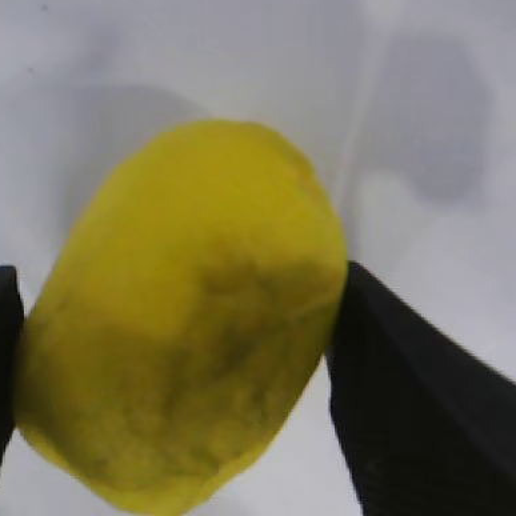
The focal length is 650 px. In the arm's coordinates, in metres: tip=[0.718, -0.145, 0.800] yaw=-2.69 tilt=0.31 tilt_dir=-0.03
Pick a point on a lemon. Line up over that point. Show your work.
Lemon: at (184, 310)
Where the gripper would land: (172, 309)
Offset right in the image ≈ 0.008 m
Offset up in the image ≈ 0.013 m
Image right, in the arm's axes = (cos(yaw), sin(yaw)) = (cos(-2.69), sin(-2.69)) = (-0.900, -0.436)
Image up, in the arm's axes = (-sin(yaw), cos(yaw)) = (0.436, -0.900)
Move = offset right × image right + offset up × image up = 0.008 × (-0.900, -0.436) + 0.013 × (0.436, -0.900) = (-0.002, -0.015) m
Goal = tip + move = (0.718, -0.145) + (-0.002, -0.015) = (0.716, -0.160) m
Length of the move = √((-0.002)² + (-0.015)²) = 0.015 m
Already lined up (within 0.02 m)? 0.015 < 0.02, so yes
